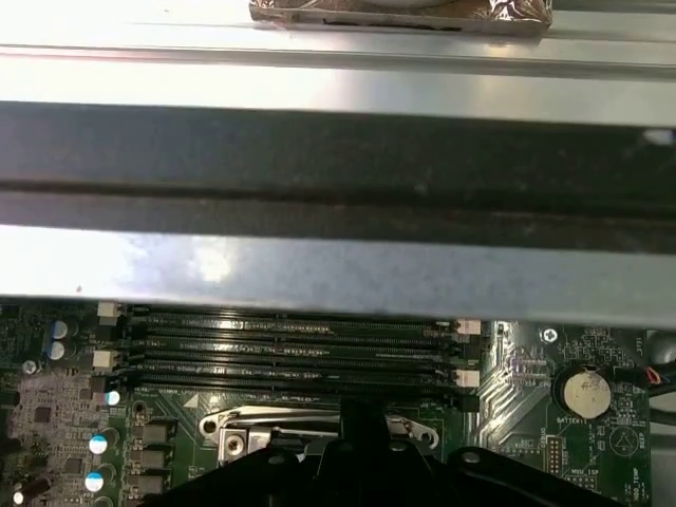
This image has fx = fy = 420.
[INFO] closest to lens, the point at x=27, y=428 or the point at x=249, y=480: The point at x=249, y=480.
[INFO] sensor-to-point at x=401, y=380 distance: 180 mm.
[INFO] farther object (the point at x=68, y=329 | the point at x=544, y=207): The point at x=68, y=329.
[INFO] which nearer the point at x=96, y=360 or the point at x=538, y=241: The point at x=538, y=241.
